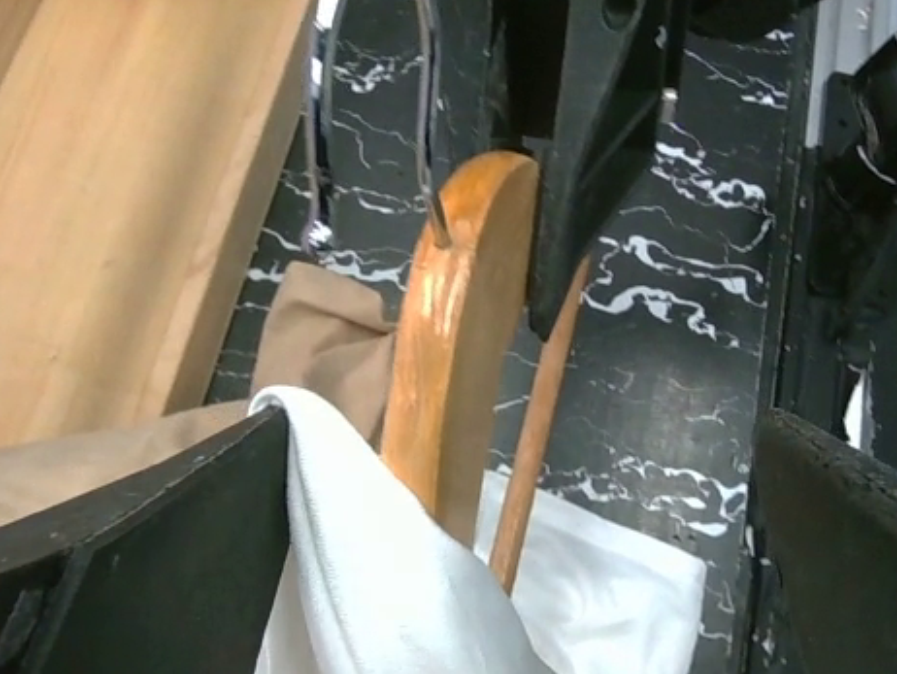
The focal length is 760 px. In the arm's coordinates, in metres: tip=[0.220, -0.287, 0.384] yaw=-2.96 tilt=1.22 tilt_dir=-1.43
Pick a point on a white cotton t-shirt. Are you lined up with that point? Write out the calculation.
White cotton t-shirt: pixel (395, 655)
Spot straight below the gripper: (497, 499)
Offset right in the picture ≈ -0.022 m
Offset up in the picture ≈ -0.042 m
Picture right, in the arm's axes = (cos(yaw), sin(yaw)) = (cos(-2.96), sin(-2.96)) = (-0.984, -0.181)
Picture up, in the arm's axes = (-sin(yaw), cos(yaw)) = (0.181, -0.984)
Move = offset right × picture right + offset up × picture up = -0.022 × (-0.984, -0.181) + (-0.042) × (0.181, -0.984) = (0.014, 0.045) m
Target = tip + move = (0.220, -0.287) + (0.014, 0.045) = (0.234, -0.242) m
Length of the move = √(0.014² + 0.045²) = 0.047 m
Lined up (within 0.02 m)? 0.047 ≥ 0.02, so no
